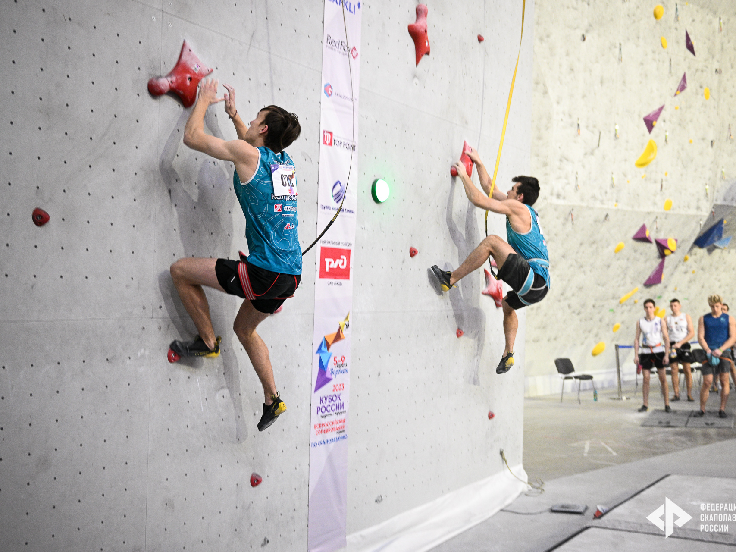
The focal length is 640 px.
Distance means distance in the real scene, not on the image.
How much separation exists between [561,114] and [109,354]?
7.90m

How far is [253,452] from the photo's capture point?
2.68m

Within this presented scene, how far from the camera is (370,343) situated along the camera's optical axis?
132 inches

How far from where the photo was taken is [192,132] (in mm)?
2186

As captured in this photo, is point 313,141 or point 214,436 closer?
point 214,436

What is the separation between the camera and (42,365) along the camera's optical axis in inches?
76.0

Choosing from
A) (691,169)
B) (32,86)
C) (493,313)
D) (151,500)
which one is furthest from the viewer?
(691,169)

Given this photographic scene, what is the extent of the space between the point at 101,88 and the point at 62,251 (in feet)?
1.84

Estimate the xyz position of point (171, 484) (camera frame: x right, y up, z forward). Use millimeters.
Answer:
(-722, -769, 2321)

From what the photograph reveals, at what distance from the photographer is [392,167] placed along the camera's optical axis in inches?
136

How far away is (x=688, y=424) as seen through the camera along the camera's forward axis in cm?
708

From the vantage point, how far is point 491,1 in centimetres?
427

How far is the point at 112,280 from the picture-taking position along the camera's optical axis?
6.99ft

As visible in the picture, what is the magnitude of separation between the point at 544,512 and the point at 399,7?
321 cm

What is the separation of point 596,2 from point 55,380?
357 inches

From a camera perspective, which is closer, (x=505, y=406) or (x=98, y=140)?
(x=98, y=140)

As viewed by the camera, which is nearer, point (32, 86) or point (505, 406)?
point (32, 86)

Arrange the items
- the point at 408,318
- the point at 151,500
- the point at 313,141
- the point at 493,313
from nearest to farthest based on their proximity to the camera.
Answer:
1. the point at 151,500
2. the point at 313,141
3. the point at 408,318
4. the point at 493,313

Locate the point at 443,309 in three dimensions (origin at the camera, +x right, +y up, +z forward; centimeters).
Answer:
(46, -20, 391)

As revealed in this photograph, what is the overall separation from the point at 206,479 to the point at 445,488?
1903 millimetres

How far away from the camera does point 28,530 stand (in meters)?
1.89

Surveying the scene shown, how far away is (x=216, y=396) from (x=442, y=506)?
1932 millimetres

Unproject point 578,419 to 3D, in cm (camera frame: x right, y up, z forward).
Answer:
(248, -169, 755)
